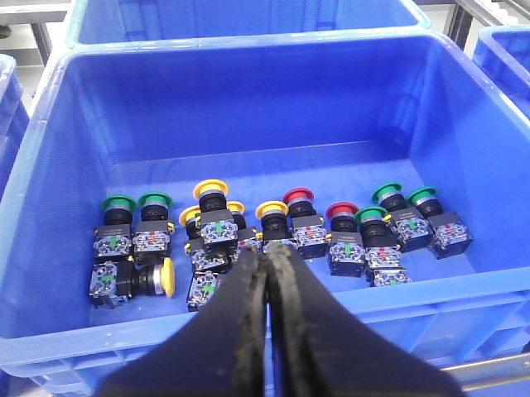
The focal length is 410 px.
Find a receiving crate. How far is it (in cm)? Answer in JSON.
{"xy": [13, 116], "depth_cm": 39.1}
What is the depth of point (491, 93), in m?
0.389
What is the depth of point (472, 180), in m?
0.426
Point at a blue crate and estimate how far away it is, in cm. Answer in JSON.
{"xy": [98, 21], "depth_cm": 55.1}
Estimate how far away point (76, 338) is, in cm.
22.2
